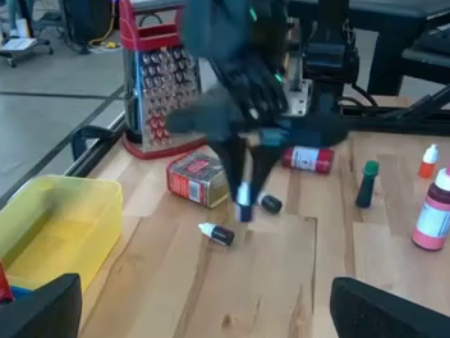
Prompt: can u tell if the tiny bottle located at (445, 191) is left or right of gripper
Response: right

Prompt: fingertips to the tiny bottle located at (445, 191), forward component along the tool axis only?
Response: about 282 mm

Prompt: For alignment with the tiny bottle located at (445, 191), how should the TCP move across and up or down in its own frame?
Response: right: 252 mm, down: 51 mm

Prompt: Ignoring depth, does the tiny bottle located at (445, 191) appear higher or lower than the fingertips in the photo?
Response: higher

